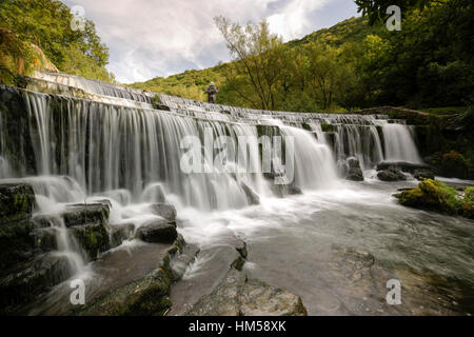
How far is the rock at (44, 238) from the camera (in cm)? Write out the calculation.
Endpoints: (45, 228), (45, 252)
Real size ≈ 26.8 cm
Size in the image = 252 - 228 = 24 px
Focal length ≈ 190 px
Depth = focal length * real size / size in the image = 190 * 26.8 / 24 = 212.2 cm
